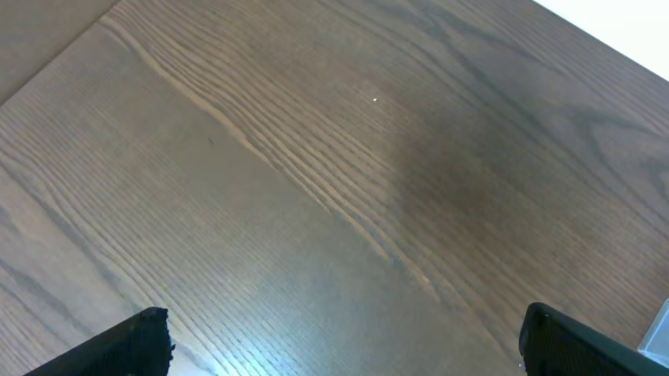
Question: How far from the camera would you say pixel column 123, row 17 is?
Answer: 44.7 cm.

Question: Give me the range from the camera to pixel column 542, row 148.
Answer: 39.3 cm.

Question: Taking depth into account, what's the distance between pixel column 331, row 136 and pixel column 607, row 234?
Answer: 30.0 cm.

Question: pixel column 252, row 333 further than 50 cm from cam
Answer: No.

